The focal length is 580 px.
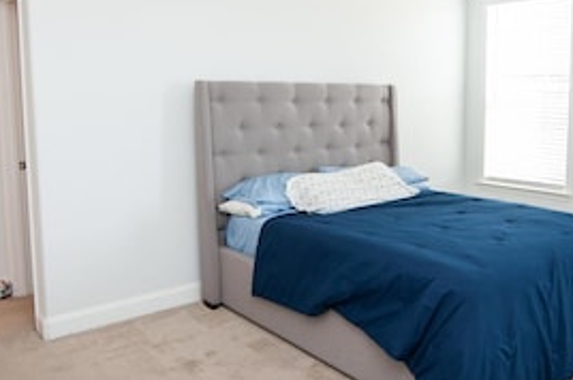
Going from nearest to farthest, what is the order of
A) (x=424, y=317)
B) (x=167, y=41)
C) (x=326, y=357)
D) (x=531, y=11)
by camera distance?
(x=424, y=317), (x=326, y=357), (x=167, y=41), (x=531, y=11)

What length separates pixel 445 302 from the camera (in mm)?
2307

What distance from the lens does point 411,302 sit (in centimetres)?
245

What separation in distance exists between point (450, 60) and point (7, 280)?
3.91 metres

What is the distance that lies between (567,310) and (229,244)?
2.05 meters

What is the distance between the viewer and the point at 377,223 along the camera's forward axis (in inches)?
126

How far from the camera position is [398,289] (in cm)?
252

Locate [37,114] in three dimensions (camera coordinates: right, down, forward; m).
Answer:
(-1.30, -0.42, 3.38)

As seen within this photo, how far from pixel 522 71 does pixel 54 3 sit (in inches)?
142

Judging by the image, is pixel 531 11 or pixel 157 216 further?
pixel 531 11

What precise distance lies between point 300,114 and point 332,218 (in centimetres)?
111

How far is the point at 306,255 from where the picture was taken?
309 centimetres

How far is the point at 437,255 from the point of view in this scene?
256cm

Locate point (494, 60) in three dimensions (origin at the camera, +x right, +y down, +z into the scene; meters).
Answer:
(1.93, -1.19, 5.03)

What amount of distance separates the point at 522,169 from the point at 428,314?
10.0 feet

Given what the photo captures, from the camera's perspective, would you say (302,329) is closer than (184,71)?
Yes

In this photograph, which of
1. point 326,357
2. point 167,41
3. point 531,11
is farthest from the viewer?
point 531,11

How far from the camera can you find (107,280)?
3.70 m

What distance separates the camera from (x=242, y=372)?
3012 mm

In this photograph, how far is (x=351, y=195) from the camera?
367cm

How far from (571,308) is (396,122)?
8.02ft

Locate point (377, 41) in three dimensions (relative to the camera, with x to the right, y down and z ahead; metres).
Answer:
(0.78, -1.23, 4.68)

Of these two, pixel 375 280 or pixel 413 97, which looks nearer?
pixel 375 280
